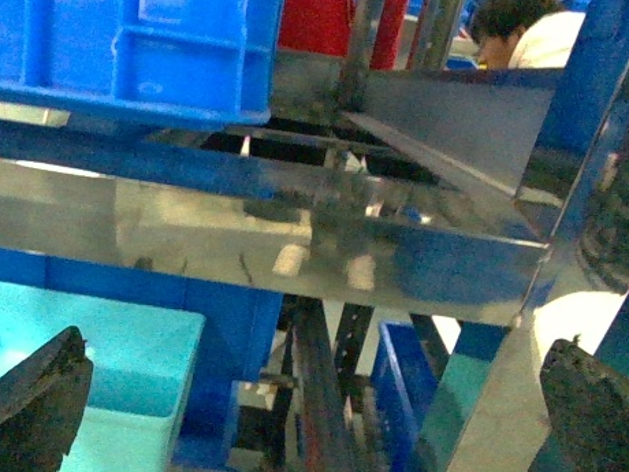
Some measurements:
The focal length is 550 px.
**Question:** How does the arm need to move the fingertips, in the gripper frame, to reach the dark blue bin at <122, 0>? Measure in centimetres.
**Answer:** 5.6 left, 4.4 up, 10.9 forward

